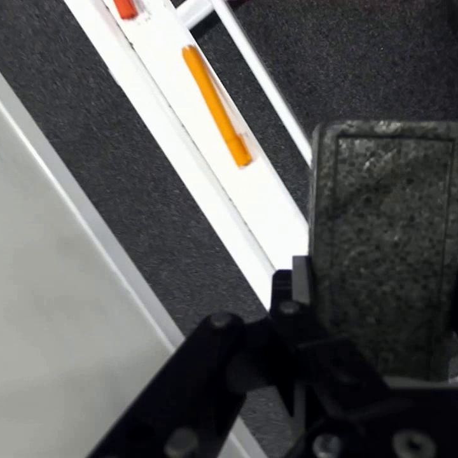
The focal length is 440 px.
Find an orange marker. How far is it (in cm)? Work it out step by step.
Location: (216, 104)
Edges: (187, 46), (246, 165)
Size in the image = √((246 − 187)² + (165 − 46)²) = 133 px
Physical size ≈ 13.7 cm
Depth = focal length × physical size ÷ size in the image = 440 × 13.7 ÷ 133 = 45.3 cm
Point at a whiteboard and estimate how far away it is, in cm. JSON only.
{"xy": [18, 254], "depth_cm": 25.0}
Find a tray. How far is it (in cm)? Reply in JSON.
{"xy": [267, 203], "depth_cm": 50.3}
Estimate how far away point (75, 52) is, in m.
1.302
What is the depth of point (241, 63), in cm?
122.1
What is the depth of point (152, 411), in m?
0.088
